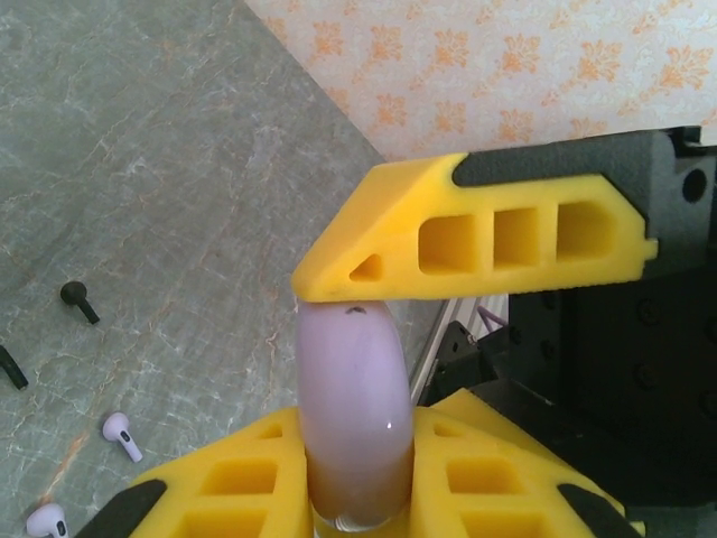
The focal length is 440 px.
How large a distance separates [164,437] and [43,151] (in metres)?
0.23

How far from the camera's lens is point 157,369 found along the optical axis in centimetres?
31.3

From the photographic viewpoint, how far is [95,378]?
286 millimetres

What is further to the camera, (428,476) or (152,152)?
(152,152)

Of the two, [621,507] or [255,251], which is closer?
[621,507]

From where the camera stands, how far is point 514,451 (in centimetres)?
6.9

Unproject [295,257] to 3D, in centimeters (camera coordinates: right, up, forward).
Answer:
(-5.9, 1.3, 45.1)

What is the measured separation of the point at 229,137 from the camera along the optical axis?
47.4 centimetres

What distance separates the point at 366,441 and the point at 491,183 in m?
0.05

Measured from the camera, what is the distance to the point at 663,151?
7.5cm

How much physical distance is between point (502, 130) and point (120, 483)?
609mm

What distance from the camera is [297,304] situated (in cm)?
42.3

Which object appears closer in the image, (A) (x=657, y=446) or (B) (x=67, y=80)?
(A) (x=657, y=446)

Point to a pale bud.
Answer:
(45, 521)

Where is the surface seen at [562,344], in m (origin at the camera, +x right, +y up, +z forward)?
(0.060, -0.021, 0.126)

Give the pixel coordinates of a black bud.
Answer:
(78,300)

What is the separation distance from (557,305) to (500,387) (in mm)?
35

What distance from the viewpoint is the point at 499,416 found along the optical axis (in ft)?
0.41

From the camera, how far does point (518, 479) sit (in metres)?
0.06

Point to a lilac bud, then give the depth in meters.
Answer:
(121,435), 0.272 meters
